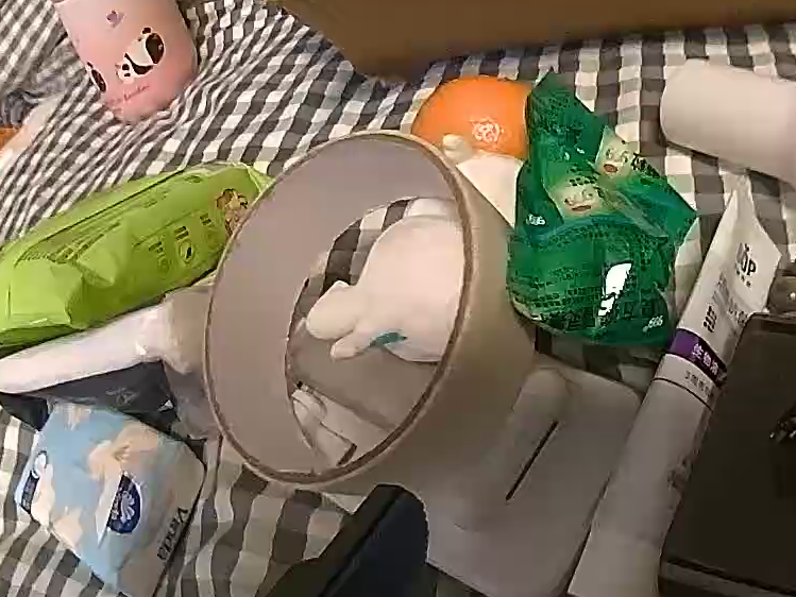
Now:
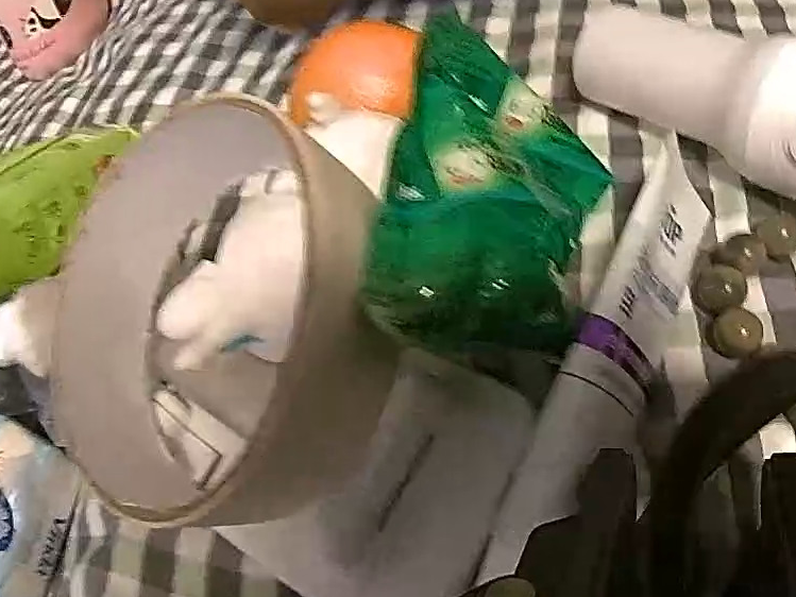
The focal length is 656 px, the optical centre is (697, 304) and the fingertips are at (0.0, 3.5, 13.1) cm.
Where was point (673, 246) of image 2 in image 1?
[747, 278]
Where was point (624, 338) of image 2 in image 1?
[708, 350]
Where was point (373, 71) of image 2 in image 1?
[487, 119]
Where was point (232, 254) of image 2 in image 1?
[375, 267]
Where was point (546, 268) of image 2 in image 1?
[653, 281]
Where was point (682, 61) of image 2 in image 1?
[754, 106]
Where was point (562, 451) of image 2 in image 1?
[660, 445]
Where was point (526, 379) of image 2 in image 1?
[632, 380]
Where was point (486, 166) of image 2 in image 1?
[597, 197]
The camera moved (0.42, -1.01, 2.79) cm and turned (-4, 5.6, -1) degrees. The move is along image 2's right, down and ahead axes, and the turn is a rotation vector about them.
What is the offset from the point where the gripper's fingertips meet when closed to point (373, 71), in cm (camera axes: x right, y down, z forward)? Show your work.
Match in image 1: (487, 119)
Lens distortion: too large to triangulate
Estimated depth: about 14.7 cm
Right of the camera: about -8.4 cm
Down from the camera: about -6.0 cm
Offset = (right, down, depth) - fingertips = (-8.4, -6.0, 14.7) - (0.0, 3.5, 13.1) = (-8.4, -9.5, 1.6) cm
Would the fingertips close on that exact spot? no
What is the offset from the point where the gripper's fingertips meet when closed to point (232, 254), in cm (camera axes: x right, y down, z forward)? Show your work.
Match in image 1: (375, 267)
Lens distortion: too large to triangulate
Estimated depth: about 10.9 cm
Right of the camera: about -9.5 cm
Down from the camera: about -1.0 cm
Offset = (right, down, depth) - fingertips = (-9.5, -1.0, 10.9) - (0.0, 3.5, 13.1) = (-9.5, -4.5, -2.2) cm
Would the fingertips close on that exact spot? no
